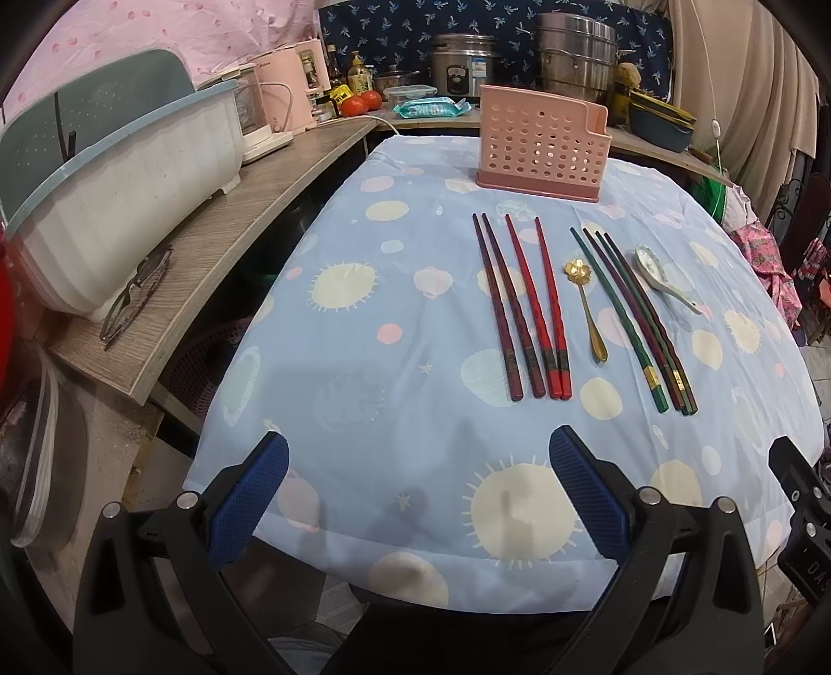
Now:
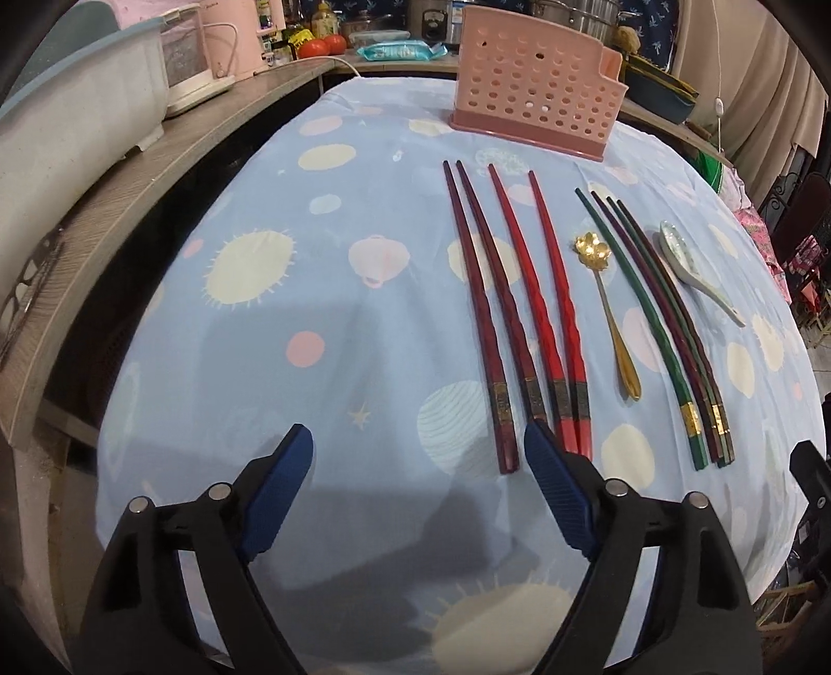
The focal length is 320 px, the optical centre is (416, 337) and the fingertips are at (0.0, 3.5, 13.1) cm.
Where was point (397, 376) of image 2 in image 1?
[448, 347]
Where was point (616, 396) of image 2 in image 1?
[590, 360]
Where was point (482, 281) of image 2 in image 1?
[499, 294]
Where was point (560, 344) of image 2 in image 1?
[550, 329]
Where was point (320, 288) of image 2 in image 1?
[396, 299]
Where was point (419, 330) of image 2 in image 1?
[460, 322]
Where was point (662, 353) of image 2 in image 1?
[628, 335]
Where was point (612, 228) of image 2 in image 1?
[596, 255]
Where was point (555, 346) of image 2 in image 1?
[546, 330]
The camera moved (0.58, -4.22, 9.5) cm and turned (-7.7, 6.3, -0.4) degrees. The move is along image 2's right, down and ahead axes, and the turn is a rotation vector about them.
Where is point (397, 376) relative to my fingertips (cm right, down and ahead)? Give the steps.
In image 1: (448, 347)
Lens distortion: small
Without the rotation = (448, 347) rotated by (7.7, -6.3, 0.4) degrees = (413, 304)
Parallax in y = 304 − 376 = -72 px
Pixels from centre = 304 − 337 = -33 px
Depth = (focal length × move down − pixels from centre × move ahead) ÷ parallax = (320 × (-4.22) − (-33) × 9.5) ÷ (-72) = (-1350.4 − (-313.5)) ÷ (-72) = -1036.9 ÷ (-72) = 14.4 cm
Right of the camera = (x − centre x) × depth ÷ focal length = (397 − 416) × 14.4 ÷ 320 = -0.9 cm
Down from the camera = (y − centre y) × depth ÷ focal length = (376 − 337) × 14.4 ÷ 320 = 1.8 cm
From the fingertips = (right, down, depth) − fingertips = (-0.9, 1.8, 14.4) − (0.0, 3.5, 13.1) = (-0.9, -1.7, 1.3) cm
Between the fingers? no
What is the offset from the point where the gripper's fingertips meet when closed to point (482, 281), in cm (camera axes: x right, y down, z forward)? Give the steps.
In image 1: (499, 294)
Lens distortion: small
Without the rotation = (499, 294) rotated by (7.7, -6.3, 0.4) degrees = (464, 251)
Parallax in y = 251 − 281 = -30 px
Pixels from centre = 251 − 337 = -86 px
Depth = (focal length × move down − pixels from centre × move ahead) ÷ parallax = (320 × (-4.22) − (-86) × 9.5) ÷ (-30) = (-1350.4 − (-817)) ÷ (-30) = -533.4 ÷ (-30) = 17.8 cm
Right of the camera ≈ 3.8 cm
Down from the camera ≈ -3.2 cm
From the fingertips = (right, down, depth) − fingertips = (3.8, -3.2, 17.8) − (0.0, 3.5, 13.1) = (3.8, -6.7, 4.7) cm
Between the fingers? no
